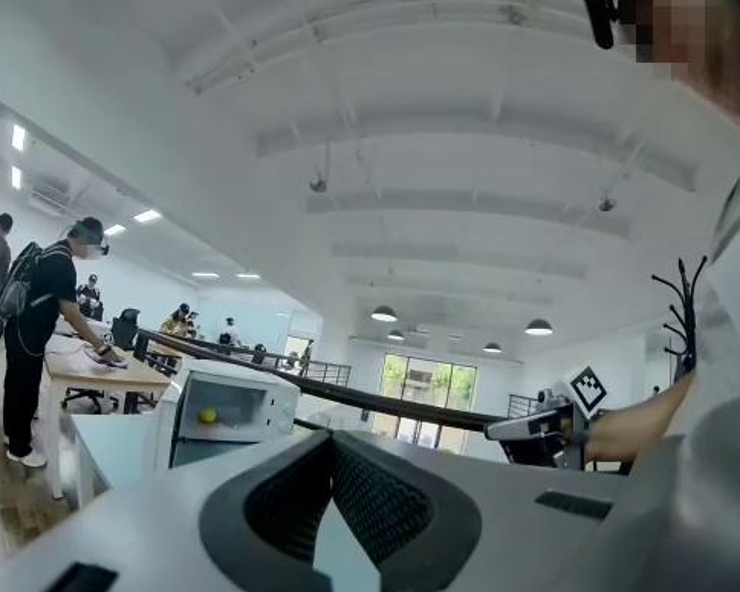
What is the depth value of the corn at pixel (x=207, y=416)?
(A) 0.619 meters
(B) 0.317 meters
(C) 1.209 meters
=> (A)
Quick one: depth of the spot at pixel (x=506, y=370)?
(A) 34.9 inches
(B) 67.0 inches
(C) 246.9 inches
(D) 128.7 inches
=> (C)
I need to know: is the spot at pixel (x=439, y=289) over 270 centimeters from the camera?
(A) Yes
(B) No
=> (A)
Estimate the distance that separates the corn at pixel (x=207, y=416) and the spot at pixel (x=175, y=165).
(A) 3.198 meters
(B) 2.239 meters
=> (B)
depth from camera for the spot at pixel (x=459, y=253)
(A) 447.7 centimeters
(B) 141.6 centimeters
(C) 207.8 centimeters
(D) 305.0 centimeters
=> (A)
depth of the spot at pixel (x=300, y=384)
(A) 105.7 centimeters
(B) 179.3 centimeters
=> (A)
